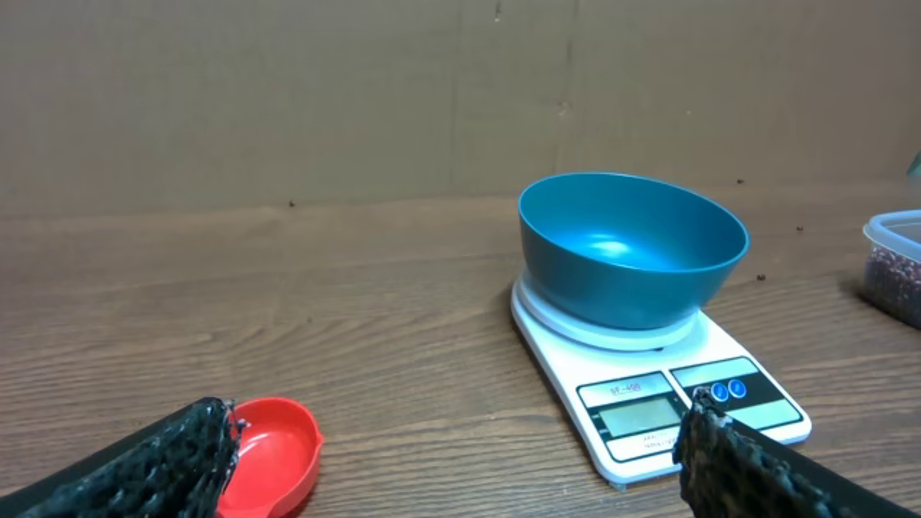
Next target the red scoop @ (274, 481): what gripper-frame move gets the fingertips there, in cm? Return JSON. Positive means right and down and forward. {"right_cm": -10.3, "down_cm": 15.0, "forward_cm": 10.5}
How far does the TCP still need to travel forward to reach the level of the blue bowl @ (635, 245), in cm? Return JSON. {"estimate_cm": 31.4}
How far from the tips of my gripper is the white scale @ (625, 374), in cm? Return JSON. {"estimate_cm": 25.3}
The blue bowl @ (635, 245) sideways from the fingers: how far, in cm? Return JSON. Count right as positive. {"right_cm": 15.6}
